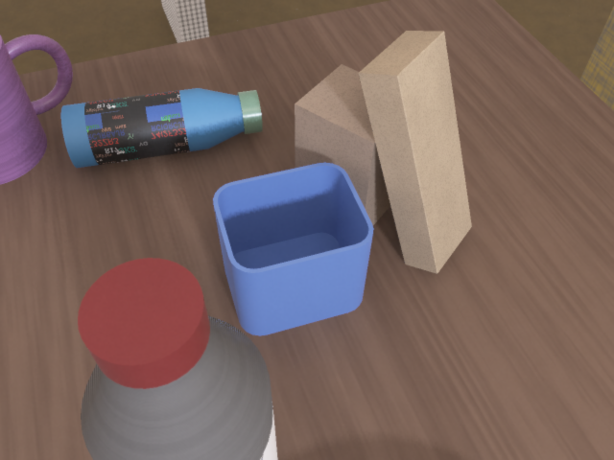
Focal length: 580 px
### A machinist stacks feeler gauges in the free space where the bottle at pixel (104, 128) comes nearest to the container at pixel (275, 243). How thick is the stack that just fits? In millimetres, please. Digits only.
84

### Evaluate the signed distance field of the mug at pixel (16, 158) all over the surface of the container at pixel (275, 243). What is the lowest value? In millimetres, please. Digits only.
165

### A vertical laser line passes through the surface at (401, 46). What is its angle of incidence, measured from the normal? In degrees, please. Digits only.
21

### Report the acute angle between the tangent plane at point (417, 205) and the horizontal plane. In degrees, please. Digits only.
90

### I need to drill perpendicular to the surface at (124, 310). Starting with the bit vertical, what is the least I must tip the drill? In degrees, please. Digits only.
0

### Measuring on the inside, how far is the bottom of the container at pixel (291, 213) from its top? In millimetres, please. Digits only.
61

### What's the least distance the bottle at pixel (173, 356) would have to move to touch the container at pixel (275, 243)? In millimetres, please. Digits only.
58

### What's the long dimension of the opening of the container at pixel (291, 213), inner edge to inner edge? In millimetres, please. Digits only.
71

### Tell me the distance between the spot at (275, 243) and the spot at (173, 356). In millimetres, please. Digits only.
236

